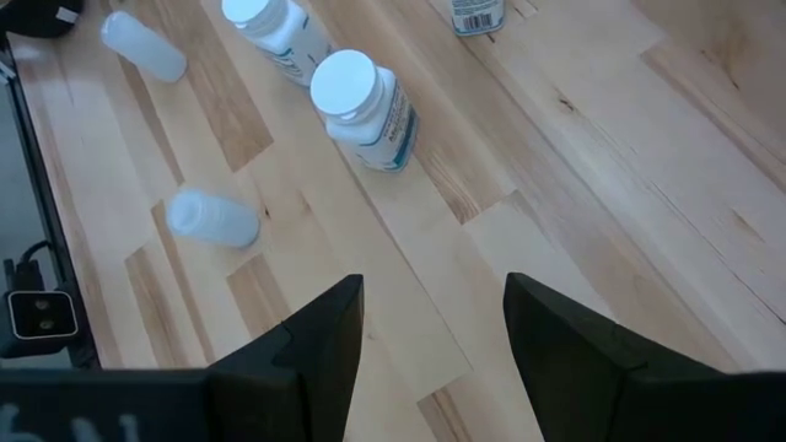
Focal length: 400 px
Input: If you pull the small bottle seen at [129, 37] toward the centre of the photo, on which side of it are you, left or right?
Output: Right.
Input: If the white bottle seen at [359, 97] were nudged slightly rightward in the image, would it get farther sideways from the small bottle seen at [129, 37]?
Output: Yes.
